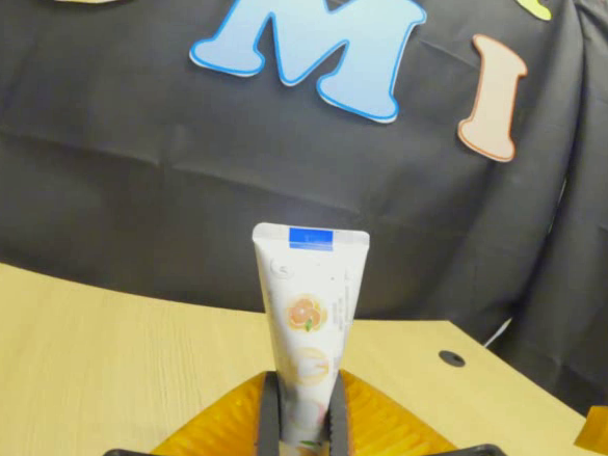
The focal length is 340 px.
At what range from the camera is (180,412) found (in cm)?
25.9

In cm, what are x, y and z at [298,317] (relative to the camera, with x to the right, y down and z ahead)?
(-0.2, 3.0, 9.5)

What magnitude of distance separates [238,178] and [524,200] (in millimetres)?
781

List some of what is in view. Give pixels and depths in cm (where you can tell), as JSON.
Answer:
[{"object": "desk", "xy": [33, 360]}, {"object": "toothpaste", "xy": [309, 299], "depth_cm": 9.5}, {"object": "black cloth wall", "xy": [54, 154], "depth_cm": 42.7}]

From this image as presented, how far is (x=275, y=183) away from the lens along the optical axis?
58.5 centimetres

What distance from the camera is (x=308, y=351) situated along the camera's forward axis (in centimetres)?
9.7

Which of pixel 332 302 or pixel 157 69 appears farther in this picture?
pixel 157 69

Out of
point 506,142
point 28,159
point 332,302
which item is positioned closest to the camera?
point 332,302

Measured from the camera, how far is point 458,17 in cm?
56.6

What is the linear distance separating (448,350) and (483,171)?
467mm

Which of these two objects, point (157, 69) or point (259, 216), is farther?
point (259, 216)

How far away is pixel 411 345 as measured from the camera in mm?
564

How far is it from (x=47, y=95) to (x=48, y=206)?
217 millimetres

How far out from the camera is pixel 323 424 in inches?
3.92

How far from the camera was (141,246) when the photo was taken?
53.3cm

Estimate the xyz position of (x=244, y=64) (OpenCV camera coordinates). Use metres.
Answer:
(-0.100, -0.311, 0.493)

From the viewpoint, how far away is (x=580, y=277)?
772 millimetres

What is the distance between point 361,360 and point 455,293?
478mm
